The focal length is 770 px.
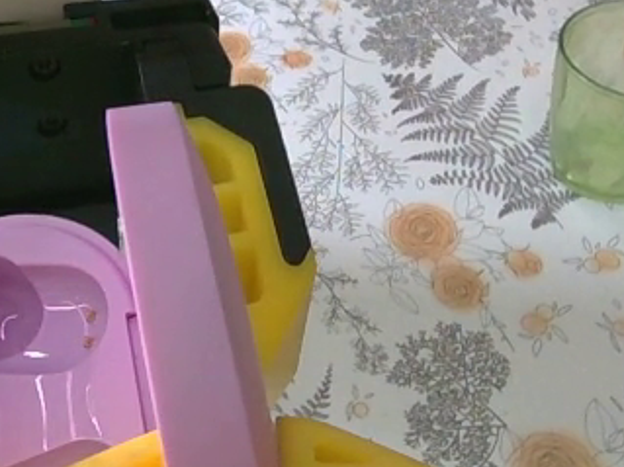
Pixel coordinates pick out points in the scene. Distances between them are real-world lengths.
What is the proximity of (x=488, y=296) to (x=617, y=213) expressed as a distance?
0.096 m

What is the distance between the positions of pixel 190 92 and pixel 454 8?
47.1 cm

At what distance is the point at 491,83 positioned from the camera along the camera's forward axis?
20.79 inches

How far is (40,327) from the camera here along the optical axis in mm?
108

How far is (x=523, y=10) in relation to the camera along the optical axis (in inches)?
22.65

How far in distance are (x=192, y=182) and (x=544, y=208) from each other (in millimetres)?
410

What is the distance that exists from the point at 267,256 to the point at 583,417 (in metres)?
0.290

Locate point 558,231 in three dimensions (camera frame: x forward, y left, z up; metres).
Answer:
(0.451, -0.138, 0.002)

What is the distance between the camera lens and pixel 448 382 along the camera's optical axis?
1.300 feet

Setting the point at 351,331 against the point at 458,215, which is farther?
the point at 458,215

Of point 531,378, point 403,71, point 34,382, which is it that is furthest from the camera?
point 403,71

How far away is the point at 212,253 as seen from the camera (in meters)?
0.076

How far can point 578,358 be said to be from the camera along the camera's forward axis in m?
0.403

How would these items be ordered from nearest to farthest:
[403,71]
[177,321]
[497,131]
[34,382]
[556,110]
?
[177,321] < [34,382] < [556,110] < [497,131] < [403,71]

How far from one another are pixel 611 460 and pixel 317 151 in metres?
0.238

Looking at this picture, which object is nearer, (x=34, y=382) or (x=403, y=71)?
(x=34, y=382)

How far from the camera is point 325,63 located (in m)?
0.549

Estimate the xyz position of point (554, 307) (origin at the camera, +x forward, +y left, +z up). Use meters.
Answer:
(0.420, -0.126, -0.038)

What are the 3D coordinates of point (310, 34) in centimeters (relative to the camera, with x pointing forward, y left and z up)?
(57.1, 0.2, 15.1)

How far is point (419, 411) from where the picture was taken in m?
0.387

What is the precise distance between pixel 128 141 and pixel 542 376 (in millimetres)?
352

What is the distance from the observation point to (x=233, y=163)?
14.5 cm

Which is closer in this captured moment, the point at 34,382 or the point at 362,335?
the point at 34,382
